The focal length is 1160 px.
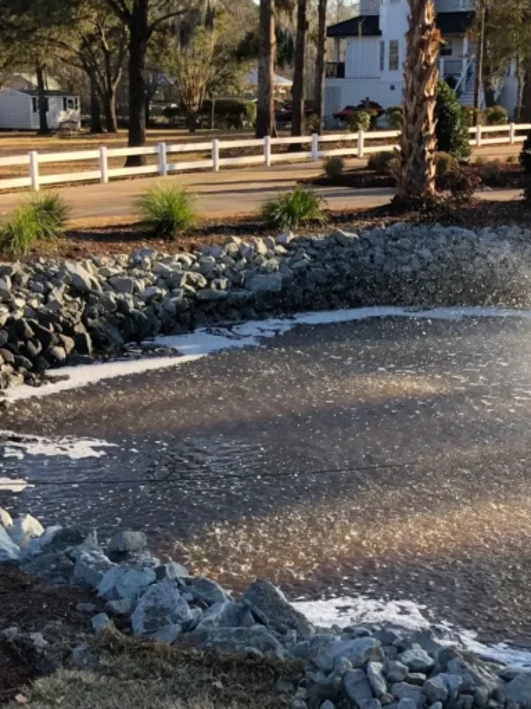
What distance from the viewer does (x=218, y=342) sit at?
14.2m

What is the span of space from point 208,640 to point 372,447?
15.9 feet

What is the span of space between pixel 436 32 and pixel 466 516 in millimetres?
14479

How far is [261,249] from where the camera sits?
1677 centimetres

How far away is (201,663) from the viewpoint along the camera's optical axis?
4.51 meters

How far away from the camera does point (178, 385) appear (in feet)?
39.1

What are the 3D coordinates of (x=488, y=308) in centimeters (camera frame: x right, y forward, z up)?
(306, 1604, 61)

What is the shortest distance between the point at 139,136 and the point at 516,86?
3546 cm

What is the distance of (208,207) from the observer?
21.2 meters

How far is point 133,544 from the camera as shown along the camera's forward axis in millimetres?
6181

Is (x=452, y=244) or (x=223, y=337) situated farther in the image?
(x=452, y=244)

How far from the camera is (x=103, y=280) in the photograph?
47.2ft

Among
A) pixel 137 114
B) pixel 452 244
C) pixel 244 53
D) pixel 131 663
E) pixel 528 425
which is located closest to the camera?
pixel 131 663

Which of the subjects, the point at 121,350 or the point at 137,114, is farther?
the point at 137,114

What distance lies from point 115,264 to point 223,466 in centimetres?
681

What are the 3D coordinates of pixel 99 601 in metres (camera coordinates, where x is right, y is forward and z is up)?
(-0.76, 5.18, -1.12)

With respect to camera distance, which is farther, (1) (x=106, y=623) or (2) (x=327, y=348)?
(2) (x=327, y=348)

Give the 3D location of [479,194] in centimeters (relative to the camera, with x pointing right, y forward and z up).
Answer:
(411, 2280, 303)

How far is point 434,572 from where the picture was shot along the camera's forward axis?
6.76m

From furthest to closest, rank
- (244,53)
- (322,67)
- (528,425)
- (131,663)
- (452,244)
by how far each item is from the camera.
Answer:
1. (244,53)
2. (322,67)
3. (452,244)
4. (528,425)
5. (131,663)

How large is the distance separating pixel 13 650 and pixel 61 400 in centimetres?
697

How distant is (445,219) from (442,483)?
11.6m

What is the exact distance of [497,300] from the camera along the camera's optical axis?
16428 mm
